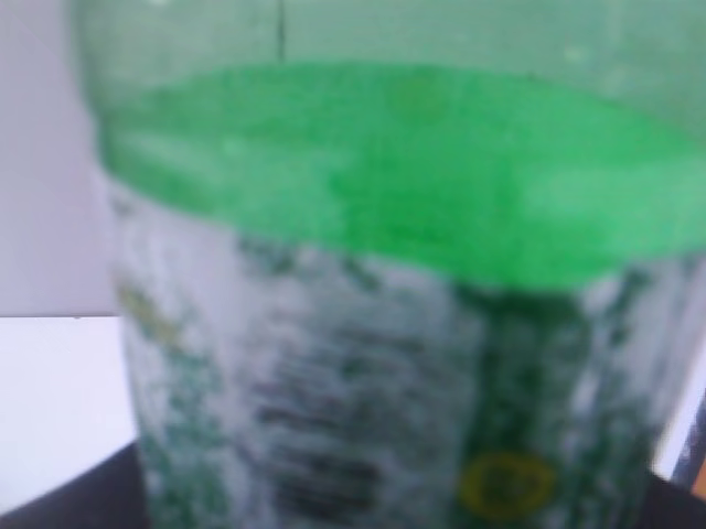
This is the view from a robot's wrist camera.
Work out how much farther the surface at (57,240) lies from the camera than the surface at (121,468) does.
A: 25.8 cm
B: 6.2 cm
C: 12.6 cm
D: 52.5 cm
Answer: A
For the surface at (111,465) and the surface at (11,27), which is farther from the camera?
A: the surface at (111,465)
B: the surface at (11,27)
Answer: B
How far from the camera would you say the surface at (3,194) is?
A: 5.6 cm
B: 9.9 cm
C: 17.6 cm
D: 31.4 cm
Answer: D
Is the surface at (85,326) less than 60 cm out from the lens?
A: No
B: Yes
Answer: B
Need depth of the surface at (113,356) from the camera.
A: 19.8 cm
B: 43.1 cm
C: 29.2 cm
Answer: C
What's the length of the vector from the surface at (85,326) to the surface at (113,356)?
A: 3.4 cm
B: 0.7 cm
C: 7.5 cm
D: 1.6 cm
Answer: A
